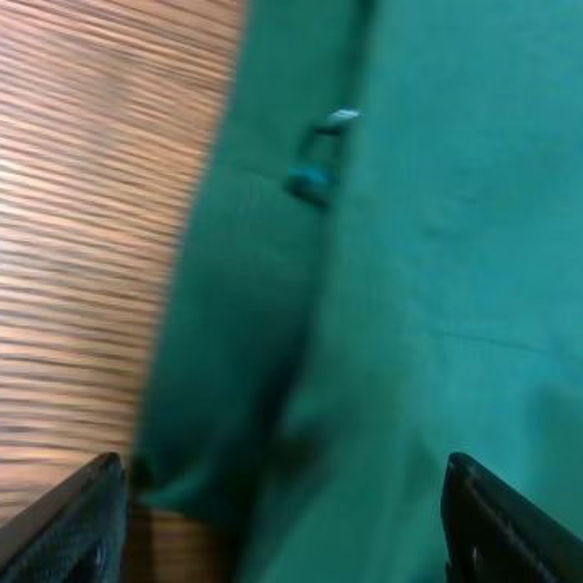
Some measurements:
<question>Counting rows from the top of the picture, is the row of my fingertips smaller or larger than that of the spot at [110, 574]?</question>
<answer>smaller</answer>
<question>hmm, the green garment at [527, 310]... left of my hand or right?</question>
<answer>right</answer>
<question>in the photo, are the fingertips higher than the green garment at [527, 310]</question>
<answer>no</answer>
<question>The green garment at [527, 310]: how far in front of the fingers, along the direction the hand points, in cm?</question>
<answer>roughly 7.2 centimetres</answer>
